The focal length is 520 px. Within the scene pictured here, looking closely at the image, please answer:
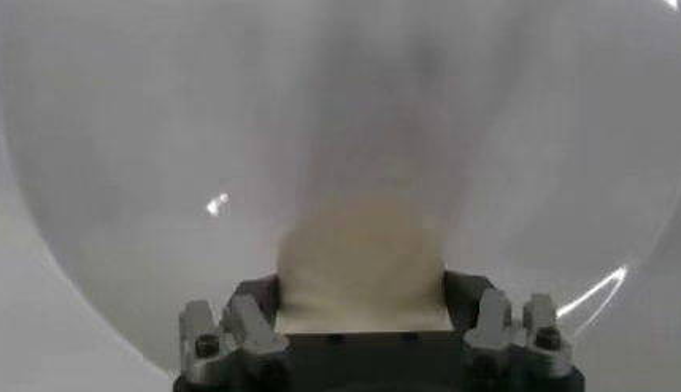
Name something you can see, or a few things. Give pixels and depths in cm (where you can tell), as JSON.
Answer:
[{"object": "bun", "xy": [359, 267]}, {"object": "plate", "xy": [156, 64], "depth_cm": 24.3}]

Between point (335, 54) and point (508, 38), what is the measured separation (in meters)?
0.09

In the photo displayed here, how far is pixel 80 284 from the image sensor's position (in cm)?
24.2

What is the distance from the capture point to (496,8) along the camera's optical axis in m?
0.25

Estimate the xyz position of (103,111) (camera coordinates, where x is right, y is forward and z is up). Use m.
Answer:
(-0.109, 0.240, 0.039)

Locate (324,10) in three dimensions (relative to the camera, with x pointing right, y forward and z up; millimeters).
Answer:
(-8, 245, 88)

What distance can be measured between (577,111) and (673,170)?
0.179 ft

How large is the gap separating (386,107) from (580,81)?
0.318ft

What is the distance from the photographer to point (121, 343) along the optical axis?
0.872ft

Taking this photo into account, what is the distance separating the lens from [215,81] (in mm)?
247

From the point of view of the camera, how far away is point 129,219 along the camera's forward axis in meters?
0.25

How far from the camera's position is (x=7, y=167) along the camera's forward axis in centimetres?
24.9

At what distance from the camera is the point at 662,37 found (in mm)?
241

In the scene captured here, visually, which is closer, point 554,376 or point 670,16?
point 554,376

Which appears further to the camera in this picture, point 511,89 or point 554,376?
point 511,89

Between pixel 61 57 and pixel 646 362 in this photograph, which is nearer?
pixel 61 57

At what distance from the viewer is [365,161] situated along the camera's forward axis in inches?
10.20

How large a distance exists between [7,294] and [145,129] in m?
0.11
